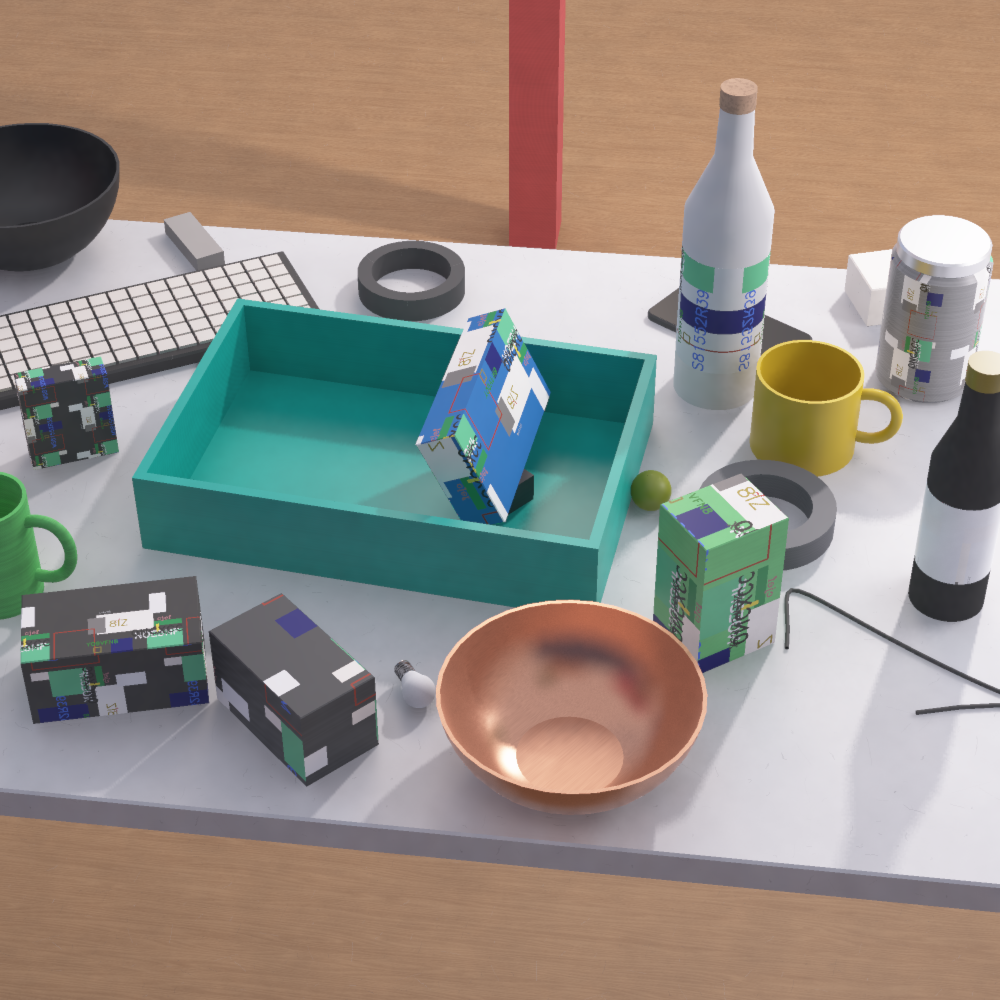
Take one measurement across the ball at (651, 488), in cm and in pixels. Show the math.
Actual size ~ 3.3 cm
Opposite edges: (636, 504), (664, 476)
Size in pixels = sqrt((664 - 636)**2 + (504 - 476)**2) = 40 px
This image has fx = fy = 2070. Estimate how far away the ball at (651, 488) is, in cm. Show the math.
Distance = focal length * actual size / size in pixels = 2070 * 3.3 / 40 = 170.8 cm
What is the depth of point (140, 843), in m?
2.316
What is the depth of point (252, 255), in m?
2.036
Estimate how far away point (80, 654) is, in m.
1.513
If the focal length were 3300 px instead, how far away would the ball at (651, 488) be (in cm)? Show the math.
Distance = focal length * actual size / size in pixels = 3300 * 3.3 / 40 = 272.2 cm
